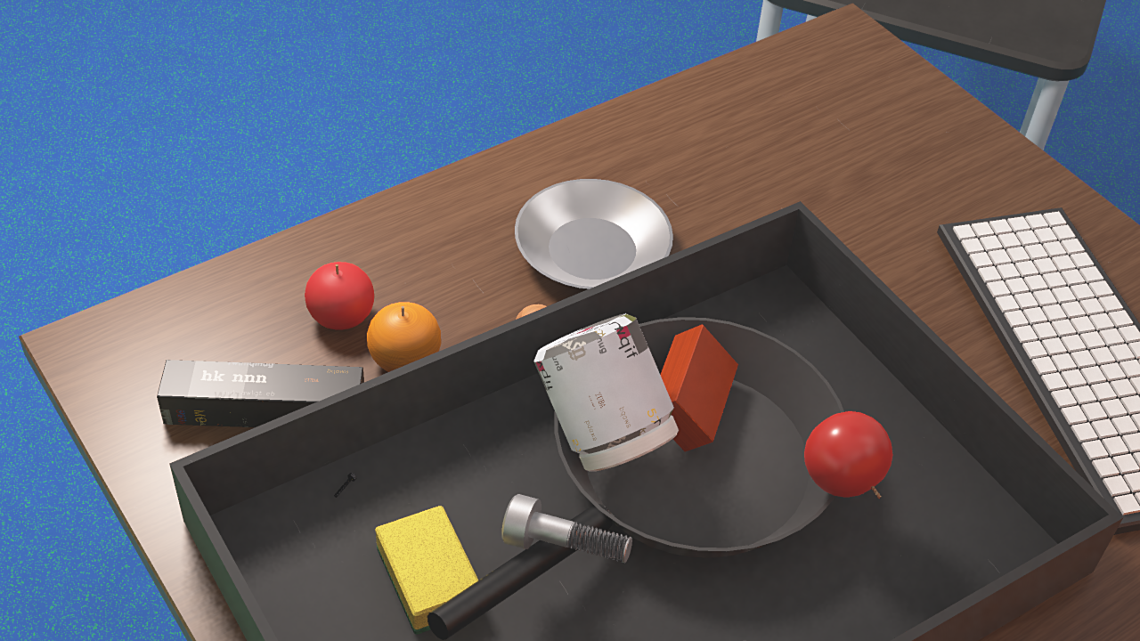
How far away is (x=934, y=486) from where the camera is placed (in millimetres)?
1231

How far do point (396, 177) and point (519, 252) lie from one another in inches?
39.14

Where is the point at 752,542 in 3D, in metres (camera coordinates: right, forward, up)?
(0.144, 1.180, -0.176)

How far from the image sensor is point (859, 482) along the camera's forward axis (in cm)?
112.3

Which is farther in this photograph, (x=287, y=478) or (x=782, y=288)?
(x=782, y=288)

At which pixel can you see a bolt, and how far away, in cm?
[558, 531], 108.8 cm

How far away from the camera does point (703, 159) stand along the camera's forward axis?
1498 mm

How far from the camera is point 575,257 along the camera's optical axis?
4.559 ft

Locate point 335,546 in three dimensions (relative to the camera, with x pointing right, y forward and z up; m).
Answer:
(-0.183, 1.163, -0.176)

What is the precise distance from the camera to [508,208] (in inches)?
56.53

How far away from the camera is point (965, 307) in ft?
4.516

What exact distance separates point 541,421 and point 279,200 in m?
1.160

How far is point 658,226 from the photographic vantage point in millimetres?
1401

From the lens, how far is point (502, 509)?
3.918ft

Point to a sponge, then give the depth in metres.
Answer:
(424, 563), 1.123 metres

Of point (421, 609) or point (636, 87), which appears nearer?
point (421, 609)

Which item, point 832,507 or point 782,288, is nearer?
point 832,507

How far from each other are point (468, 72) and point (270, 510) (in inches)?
58.00

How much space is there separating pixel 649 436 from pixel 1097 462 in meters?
0.391
